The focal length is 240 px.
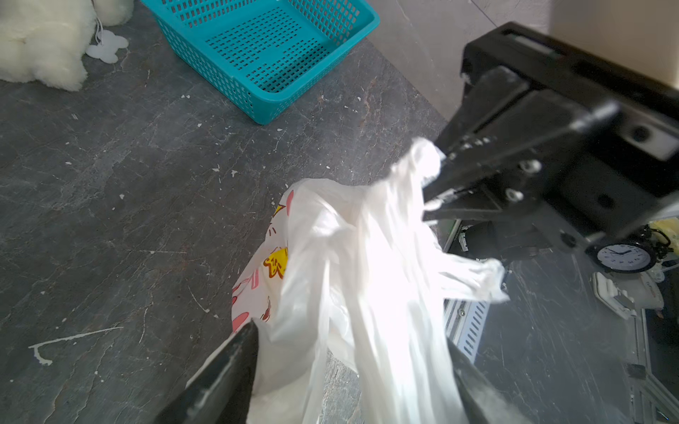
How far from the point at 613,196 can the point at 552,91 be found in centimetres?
4.8

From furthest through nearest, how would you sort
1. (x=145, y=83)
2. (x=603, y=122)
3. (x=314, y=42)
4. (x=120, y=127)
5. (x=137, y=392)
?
1. (x=314, y=42)
2. (x=145, y=83)
3. (x=120, y=127)
4. (x=137, y=392)
5. (x=603, y=122)

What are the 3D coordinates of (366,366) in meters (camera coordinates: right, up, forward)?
(0.008, -0.045, 0.070)

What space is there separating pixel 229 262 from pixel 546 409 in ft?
1.927

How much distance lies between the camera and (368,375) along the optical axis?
0.069m

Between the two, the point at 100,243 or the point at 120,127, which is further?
the point at 120,127

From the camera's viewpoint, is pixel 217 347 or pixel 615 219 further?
pixel 217 347

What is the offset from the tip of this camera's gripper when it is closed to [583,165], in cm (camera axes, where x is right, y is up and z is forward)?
(10.6, 6.6, 0.8)

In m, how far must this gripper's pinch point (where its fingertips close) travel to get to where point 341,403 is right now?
0.286

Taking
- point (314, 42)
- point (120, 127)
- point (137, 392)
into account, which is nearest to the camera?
point (137, 392)

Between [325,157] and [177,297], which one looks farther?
[325,157]

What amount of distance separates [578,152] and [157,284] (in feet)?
1.243

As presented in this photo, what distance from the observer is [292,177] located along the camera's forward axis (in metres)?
0.398

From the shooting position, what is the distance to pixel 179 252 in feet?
0.981

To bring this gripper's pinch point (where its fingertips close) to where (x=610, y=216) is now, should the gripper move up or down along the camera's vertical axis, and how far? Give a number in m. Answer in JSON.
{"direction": "up", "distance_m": 0.045}

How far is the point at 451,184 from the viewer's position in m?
0.110

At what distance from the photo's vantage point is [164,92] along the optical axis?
0.366m

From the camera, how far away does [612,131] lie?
90 mm

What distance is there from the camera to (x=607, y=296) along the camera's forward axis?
23.49 inches

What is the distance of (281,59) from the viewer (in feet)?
1.581

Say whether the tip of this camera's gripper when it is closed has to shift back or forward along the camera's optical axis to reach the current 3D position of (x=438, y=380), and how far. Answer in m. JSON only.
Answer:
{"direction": "back", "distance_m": 0.029}

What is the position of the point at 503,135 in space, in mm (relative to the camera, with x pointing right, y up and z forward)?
(68, 26, 99)

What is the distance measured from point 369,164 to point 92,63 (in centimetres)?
45.1

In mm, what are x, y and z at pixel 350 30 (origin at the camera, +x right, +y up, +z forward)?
(26, 356, 524)

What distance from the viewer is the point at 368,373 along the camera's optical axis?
6.9cm

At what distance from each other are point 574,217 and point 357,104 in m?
0.466

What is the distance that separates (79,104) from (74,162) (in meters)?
0.083
